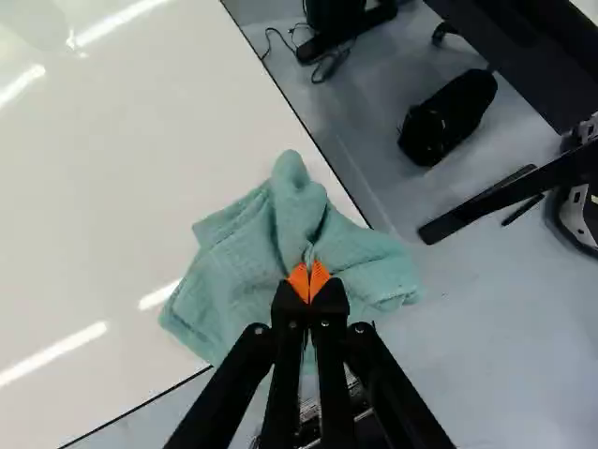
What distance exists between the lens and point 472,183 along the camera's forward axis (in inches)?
38.52

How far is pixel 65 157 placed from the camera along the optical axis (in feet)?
0.90

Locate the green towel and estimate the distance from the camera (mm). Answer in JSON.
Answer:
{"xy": [247, 276], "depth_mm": 185}

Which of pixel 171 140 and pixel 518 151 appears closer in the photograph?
pixel 171 140

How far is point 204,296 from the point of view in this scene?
19.0 cm

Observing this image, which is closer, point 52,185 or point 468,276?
point 52,185

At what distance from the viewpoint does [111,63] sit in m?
0.30

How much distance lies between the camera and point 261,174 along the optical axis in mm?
242

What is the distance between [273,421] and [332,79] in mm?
1380

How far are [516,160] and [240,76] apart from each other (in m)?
1.29

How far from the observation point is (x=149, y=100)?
11.04 inches

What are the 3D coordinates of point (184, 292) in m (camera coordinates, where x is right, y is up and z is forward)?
(-0.097, -0.058, 0.190)

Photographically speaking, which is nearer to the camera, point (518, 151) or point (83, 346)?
point (83, 346)

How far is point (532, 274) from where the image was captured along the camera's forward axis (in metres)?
0.86

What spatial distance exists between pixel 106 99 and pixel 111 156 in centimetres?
8.3

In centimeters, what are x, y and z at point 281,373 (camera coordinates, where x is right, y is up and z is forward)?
(-0.8, -6.7, 9.8)

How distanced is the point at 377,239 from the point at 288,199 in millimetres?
83

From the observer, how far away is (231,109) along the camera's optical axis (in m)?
0.27
